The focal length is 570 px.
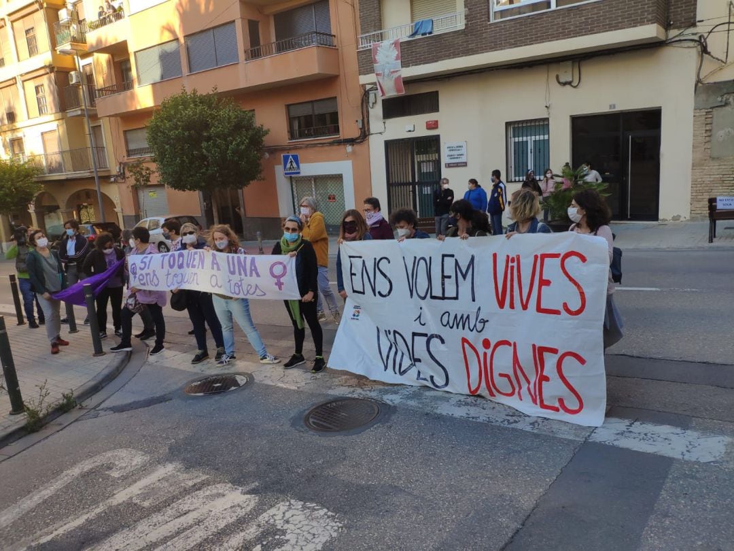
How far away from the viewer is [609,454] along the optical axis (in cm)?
389

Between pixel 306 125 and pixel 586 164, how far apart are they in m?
11.1

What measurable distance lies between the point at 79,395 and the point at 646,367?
5.91m

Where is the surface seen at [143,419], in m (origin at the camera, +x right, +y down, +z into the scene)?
(-2.16, 1.39, 5.53)

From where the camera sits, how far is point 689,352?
225 inches

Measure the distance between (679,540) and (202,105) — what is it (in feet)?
69.4

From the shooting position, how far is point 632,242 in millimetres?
13281

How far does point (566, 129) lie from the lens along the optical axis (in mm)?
16297

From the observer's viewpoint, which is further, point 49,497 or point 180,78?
point 180,78

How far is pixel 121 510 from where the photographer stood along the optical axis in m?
3.86

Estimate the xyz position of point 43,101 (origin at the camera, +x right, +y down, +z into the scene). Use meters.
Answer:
(-18.62, -10.02, 32.91)

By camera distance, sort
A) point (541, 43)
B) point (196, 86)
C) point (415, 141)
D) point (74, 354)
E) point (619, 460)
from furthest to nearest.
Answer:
point (196, 86), point (415, 141), point (541, 43), point (74, 354), point (619, 460)

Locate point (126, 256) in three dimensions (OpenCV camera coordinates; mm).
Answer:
(-3546, -275, 8422)

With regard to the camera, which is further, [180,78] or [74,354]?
[180,78]

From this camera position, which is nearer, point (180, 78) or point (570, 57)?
point (570, 57)

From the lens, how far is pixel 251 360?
7.03m

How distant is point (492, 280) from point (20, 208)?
113 ft

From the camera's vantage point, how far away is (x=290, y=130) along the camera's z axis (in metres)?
22.6

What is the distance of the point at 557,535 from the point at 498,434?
50.1 inches

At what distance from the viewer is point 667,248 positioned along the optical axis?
12219 millimetres

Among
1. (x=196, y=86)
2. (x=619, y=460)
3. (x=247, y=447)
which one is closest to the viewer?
(x=619, y=460)

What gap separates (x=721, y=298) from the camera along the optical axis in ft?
25.1

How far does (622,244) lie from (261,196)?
15.3 metres
